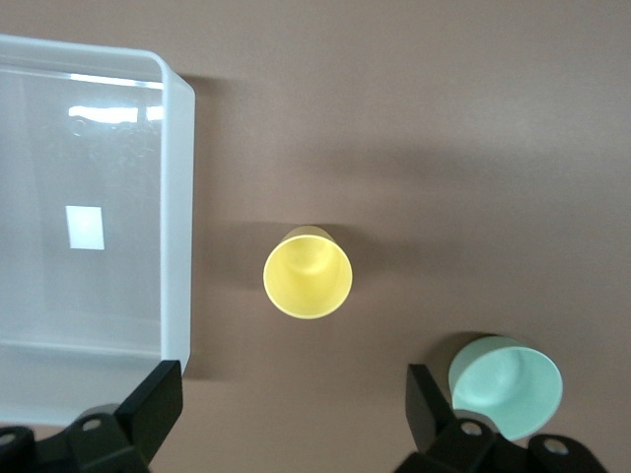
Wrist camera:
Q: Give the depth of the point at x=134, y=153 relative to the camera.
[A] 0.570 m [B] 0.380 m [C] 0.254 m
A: B
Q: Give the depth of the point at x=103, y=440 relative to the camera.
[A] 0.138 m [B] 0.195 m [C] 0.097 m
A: C
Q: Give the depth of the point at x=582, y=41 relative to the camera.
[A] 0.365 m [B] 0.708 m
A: A
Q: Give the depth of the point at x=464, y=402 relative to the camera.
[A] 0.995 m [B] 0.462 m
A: B
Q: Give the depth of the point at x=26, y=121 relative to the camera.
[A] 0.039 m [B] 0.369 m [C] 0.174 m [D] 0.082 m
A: B
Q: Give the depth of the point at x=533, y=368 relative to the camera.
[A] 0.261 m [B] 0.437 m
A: B
